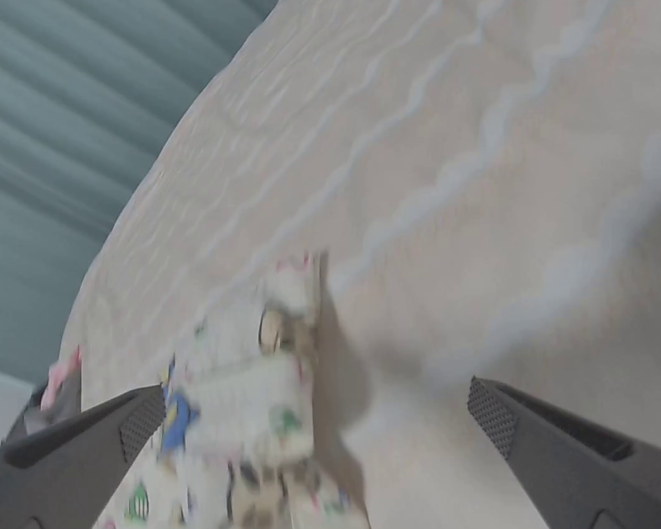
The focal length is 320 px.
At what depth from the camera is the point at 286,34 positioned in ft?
1.687

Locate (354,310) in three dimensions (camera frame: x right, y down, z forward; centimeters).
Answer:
(1.2, 2.3, 16.4)

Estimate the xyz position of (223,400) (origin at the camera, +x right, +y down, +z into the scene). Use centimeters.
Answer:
(-4.8, 6.3, 14.0)

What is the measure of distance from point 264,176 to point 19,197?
1.557 metres

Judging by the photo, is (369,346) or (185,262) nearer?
(369,346)

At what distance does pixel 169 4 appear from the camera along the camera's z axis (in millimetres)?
893

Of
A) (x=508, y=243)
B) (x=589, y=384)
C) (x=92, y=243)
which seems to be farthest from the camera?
(x=92, y=243)

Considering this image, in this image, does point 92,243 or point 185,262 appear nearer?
point 185,262

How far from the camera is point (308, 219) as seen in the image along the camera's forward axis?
224 millimetres

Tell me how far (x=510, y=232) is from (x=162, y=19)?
1396 mm

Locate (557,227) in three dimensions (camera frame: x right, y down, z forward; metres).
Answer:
(0.086, -0.012, 0.109)

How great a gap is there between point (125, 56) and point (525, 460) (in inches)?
58.15

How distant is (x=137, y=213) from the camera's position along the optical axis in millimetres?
803

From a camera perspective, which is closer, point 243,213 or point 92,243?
point 243,213

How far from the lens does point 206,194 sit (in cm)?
40.7

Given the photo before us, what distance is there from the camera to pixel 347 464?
12.9 cm

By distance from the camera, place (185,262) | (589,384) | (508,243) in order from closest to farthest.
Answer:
(589,384) → (508,243) → (185,262)

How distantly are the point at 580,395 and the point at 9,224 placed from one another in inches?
76.66

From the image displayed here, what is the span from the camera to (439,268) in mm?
140

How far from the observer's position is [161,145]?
122.9 centimetres

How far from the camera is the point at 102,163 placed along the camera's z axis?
1166mm

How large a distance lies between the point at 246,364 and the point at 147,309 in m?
0.327

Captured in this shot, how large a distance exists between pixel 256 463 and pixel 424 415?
6.8 cm
